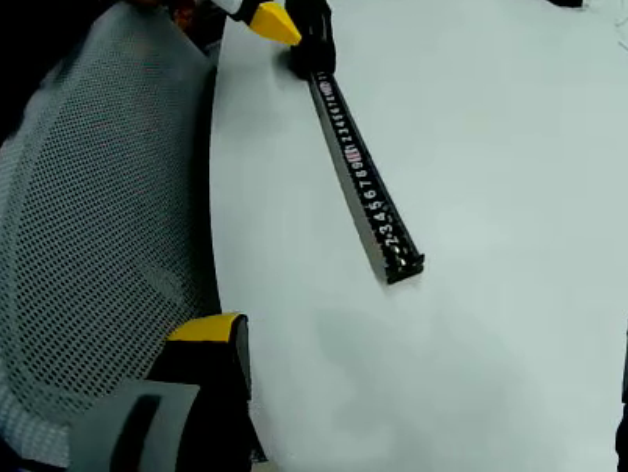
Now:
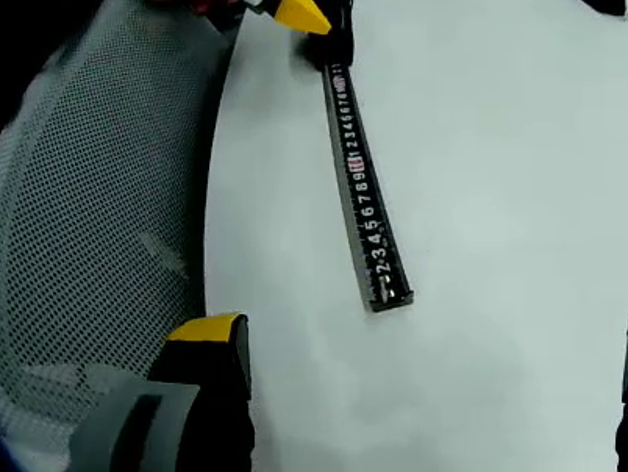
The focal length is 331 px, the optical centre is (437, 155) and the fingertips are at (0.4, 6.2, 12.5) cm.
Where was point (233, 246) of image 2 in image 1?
[238, 253]
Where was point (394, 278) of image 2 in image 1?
[403, 248]
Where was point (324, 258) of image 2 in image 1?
[331, 256]
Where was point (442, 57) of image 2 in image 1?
[418, 59]
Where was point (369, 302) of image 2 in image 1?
[384, 275]
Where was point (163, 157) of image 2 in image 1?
[161, 172]
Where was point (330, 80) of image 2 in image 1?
[317, 86]
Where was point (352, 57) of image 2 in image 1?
[334, 65]
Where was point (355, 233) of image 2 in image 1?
[362, 217]
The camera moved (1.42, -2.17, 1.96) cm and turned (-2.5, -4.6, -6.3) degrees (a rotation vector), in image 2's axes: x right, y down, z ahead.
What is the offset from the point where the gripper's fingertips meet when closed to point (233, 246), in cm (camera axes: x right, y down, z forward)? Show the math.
Same point in image 1: (238, 253)
Lens distortion: too large to triangulate
Estimated depth ≈ 19.1 cm
Right of the camera ≈ -14.1 cm
Down from the camera ≈ 6.3 cm
Offset = (right, down, depth) − fingertips = (-14.1, 6.3, 19.1) − (0.4, 6.2, 12.5) = (-14.5, 0.1, 6.6) cm
Between the fingers? no
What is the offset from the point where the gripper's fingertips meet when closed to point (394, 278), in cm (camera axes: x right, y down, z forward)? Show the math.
Same point in image 1: (403, 248)
Lens distortion: too large to triangulate
Estimated depth ≈ 17.9 cm
Right of the camera ≈ -2.5 cm
Down from the camera ≈ 7.0 cm
Offset = (right, down, depth) − fingertips = (-2.5, 7.0, 17.9) − (0.4, 6.2, 12.5) = (-2.9, 0.8, 5.4) cm
Between the fingers? no
